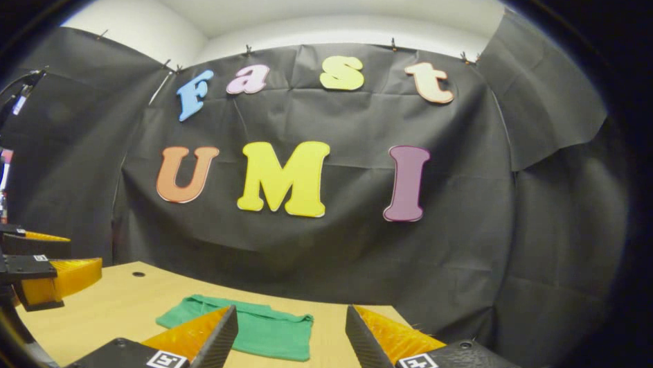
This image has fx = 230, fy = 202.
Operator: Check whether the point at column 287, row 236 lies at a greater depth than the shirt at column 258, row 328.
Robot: Yes.
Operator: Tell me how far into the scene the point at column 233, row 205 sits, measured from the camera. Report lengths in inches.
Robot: 31.8in.
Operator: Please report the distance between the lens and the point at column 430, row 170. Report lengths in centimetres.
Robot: 74.7cm.
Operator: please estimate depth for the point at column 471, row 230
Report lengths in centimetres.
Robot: 67.7cm.
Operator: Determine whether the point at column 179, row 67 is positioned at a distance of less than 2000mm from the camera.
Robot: Yes.
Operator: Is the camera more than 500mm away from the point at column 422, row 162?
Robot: Yes.
